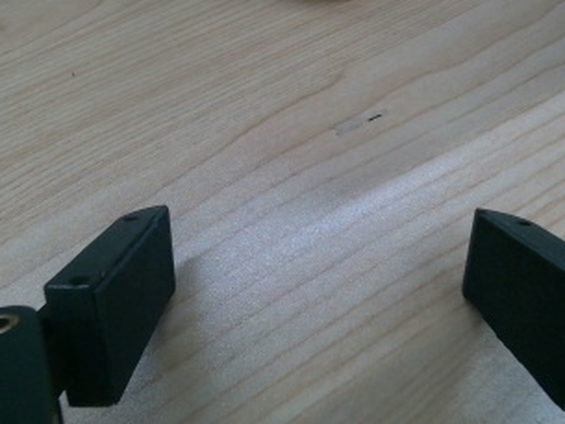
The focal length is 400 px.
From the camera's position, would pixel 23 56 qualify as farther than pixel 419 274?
Yes

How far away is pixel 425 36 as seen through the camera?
149 millimetres

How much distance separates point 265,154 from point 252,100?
0.02m

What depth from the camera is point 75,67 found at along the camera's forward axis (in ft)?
0.46

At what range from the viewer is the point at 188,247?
0.11 metres

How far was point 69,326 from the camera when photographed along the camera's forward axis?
0.06 metres

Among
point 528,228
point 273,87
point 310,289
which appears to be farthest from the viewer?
point 273,87

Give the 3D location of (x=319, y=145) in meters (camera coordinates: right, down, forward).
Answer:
(0.011, -0.021, 0.125)

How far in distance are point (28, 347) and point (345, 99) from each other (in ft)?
0.37

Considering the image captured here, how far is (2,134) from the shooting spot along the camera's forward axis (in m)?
0.13

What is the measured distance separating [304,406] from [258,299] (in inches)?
1.07

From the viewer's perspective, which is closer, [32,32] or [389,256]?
[389,256]

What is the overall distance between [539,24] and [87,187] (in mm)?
172

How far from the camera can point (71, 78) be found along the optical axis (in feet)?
0.45

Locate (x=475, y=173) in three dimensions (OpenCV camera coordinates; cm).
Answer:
(5.8, -1.2, 12.1)

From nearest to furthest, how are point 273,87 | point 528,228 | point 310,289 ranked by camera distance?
1. point 528,228
2. point 310,289
3. point 273,87

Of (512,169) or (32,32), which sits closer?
(512,169)

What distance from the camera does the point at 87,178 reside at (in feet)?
0.39

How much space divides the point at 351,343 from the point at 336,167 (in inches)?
2.01

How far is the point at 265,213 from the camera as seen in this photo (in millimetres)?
114

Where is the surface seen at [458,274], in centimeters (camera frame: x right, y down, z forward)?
(4.6, 1.7, 10.6)

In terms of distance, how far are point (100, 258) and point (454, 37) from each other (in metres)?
0.14

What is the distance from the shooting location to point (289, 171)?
12.1 cm
